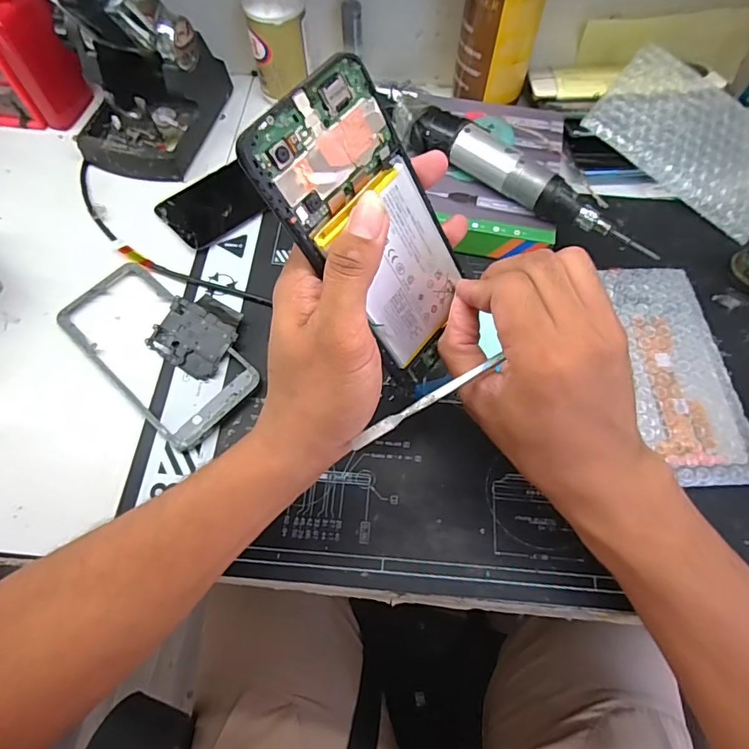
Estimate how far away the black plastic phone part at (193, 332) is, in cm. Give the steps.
Edge pixels: (215, 298), (173, 366)
Actual size across the line of sight: about 5.9 cm
Size in the image = sqrt((215 - 173)^2 + (366 - 298)^2) = 80 px
Focal length: about 500 px
Depth = focal length * actual size / size in the image = 500 * 5.9 / 80 = 36.9 cm
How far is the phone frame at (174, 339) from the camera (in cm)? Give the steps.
Edge pixels: (106, 276), (231, 411)
Actual size across the line of sight: about 13.9 cm
Size in the image = sqrt((231 - 106)^2 + (411 - 276)^2) = 184 px
Depth = focal length * actual size / size in the image = 500 * 13.9 / 184 = 37.8 cm
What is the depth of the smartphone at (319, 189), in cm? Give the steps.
Edge pixels: (270, 107), (446, 371)
Actual size across the line of sight: about 16.2 cm
Size in the image = sqrt((446 - 270)^2 + (371 - 107)^2) = 317 px
Depth = focal length * actual size / size in the image = 500 * 16.2 / 317 = 25.6 cm
